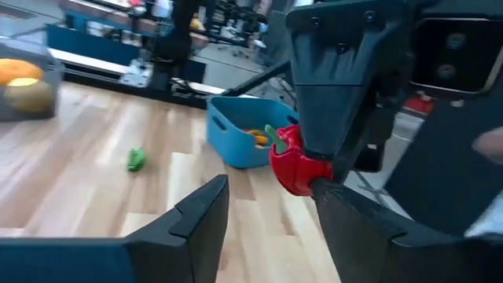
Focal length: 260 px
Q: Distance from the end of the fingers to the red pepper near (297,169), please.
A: 13 mm, roughly.
